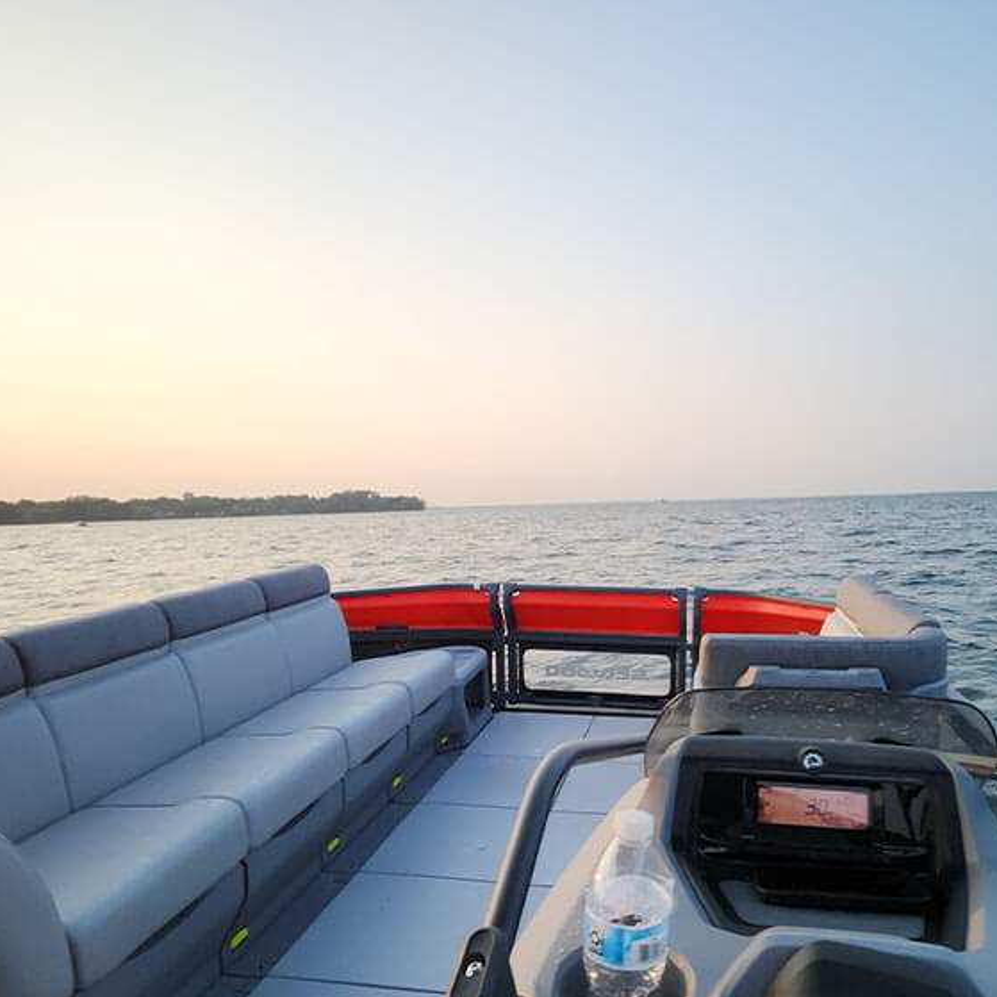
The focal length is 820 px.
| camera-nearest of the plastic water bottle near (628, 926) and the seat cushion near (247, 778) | plastic water bottle |
